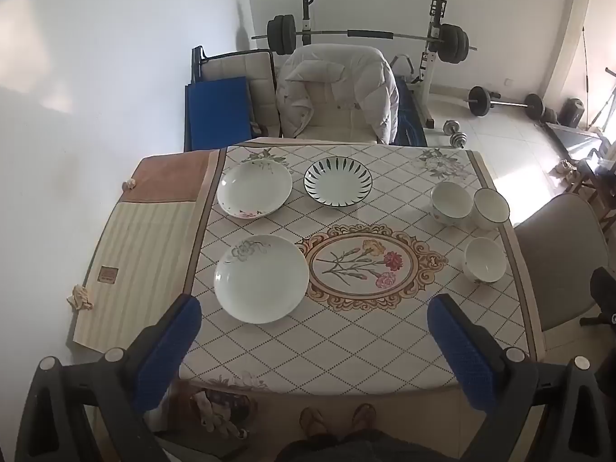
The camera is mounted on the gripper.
Prompt: Determine which object is narrower in real life: the small white bowl located at x=485, y=261 or the striped plate located at x=337, y=182.
Response: The small white bowl.

Prompt: With the gripper camera fixed, should the small white bowl located at x=485, y=261 be shifted right or left to centre it horizontally?
Response: Left.

Prompt: Consider the striped plate located at x=337, y=182. Is the small white bowl located at x=485, y=261 to its right or its left in the image?
Response: Right.

Prompt: Which is it in the photo: is the striped plate located at x=337, y=182 up or down from the small white bowl located at x=485, y=261?
Response: Up.

